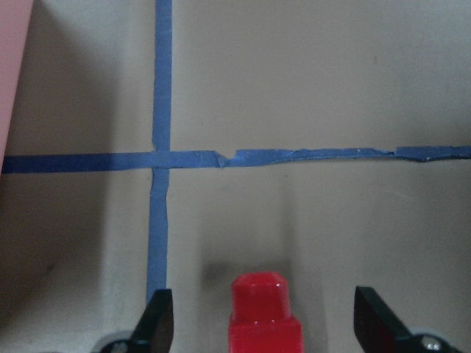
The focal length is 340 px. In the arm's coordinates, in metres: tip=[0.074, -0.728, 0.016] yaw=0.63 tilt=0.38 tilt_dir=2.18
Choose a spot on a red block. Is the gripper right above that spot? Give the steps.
Red block: pixel (263, 326)
Going straight down, the gripper lands at: (262, 299)
Offset right in the image ≈ 0.000 m
Offset up in the image ≈ -0.011 m
Image right, in the arm's axes = (cos(yaw), sin(yaw)) = (cos(0.63), sin(0.63)) = (0.808, 0.589)
Image up, in the arm's axes = (-sin(yaw), cos(yaw)) = (-0.589, 0.808)
Move = offset right × image right + offset up × image up = 0.000 × (0.808, 0.589) + (-0.011) × (-0.589, 0.808) = (0.006, -0.009) m
Target = tip + move = (0.074, -0.728) + (0.006, -0.009) = (0.080, -0.737) m
Length of the move = √(0.006² + (-0.009)²) = 0.011 m
Lined up (within 0.02 m)? 0.011 < 0.02, so yes
